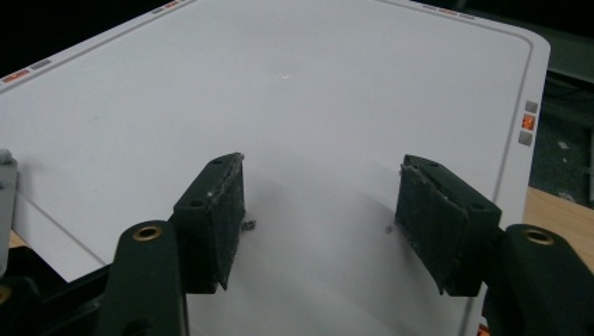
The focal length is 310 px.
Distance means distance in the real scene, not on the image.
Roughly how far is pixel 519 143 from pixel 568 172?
1.44 meters

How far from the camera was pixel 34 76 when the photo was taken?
0.16 metres

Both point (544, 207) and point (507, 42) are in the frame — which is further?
point (544, 207)

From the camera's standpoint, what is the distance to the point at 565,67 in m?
1.29

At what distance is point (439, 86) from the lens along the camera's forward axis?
0.17 m

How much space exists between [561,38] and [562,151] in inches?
19.15

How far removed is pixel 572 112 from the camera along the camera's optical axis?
144.0 cm

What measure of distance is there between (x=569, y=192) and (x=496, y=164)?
1367 mm

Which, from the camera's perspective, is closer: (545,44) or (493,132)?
(493,132)

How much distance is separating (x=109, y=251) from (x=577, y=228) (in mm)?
398

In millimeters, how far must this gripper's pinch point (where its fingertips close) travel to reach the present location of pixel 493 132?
90

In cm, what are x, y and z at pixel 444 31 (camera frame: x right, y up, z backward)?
(10.0, 9.2, -20.5)

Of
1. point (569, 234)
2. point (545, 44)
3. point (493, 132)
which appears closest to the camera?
point (493, 132)

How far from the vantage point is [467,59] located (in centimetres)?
18.3

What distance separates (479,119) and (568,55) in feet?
5.32

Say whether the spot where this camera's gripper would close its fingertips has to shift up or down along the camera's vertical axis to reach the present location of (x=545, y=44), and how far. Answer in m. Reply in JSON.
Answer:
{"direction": "up", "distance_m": 0.085}

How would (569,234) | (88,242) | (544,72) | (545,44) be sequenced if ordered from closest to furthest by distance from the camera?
(88,242) < (544,72) < (545,44) < (569,234)

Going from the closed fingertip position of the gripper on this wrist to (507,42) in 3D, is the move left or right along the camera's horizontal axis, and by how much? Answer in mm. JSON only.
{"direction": "right", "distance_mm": 129}

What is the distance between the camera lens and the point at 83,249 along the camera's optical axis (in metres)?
0.10

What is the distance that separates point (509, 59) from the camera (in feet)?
0.60

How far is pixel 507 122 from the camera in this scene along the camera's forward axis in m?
0.14

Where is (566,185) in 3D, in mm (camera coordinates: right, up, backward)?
(1028, -68, -1149)

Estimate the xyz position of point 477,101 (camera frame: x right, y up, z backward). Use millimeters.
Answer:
(93, 34, -156)

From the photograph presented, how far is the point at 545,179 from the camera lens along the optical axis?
45.91 inches

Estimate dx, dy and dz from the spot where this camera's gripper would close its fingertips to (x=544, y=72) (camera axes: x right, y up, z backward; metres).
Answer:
(0.130, 0.060, -0.057)

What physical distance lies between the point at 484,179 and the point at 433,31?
0.424 ft
